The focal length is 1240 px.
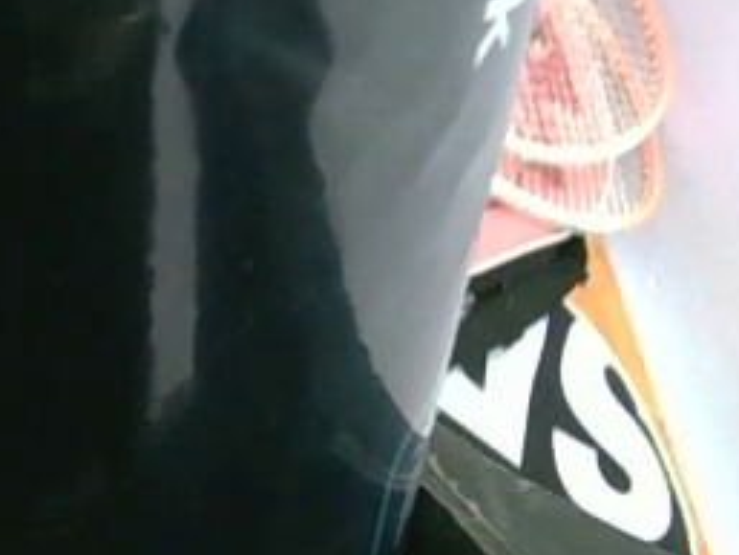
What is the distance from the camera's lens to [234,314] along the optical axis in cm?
7.1

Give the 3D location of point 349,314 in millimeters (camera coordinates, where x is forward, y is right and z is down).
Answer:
(77, -2, 2)

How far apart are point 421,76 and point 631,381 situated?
589mm

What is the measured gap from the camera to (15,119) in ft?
0.192

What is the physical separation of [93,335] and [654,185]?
0.648 m

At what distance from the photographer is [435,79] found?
7.2 centimetres

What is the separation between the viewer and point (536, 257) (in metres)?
0.600

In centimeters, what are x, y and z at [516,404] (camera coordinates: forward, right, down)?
(57.6, 6.0, 5.5)

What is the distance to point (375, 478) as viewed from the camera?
0.090 metres

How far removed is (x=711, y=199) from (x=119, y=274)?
2.199 feet

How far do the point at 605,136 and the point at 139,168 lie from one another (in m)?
0.595

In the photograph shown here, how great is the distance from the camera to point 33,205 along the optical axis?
0.202 feet

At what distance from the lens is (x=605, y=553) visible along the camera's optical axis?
0.323 feet

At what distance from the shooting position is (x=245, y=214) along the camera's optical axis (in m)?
0.068

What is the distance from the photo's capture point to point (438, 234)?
0.081 metres

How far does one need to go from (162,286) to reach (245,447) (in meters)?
0.015

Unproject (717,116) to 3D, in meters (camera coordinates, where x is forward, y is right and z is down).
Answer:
(0.705, 0.172, -0.084)
